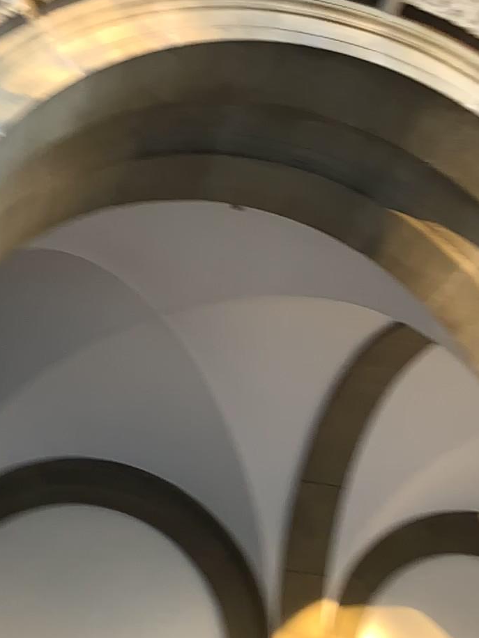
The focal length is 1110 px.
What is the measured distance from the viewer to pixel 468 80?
4374mm

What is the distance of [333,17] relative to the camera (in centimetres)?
431

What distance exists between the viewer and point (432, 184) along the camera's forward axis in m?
4.71

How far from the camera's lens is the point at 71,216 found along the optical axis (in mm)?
4769

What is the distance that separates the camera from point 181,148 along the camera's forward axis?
469 centimetres

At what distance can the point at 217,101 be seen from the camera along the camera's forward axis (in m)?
4.43
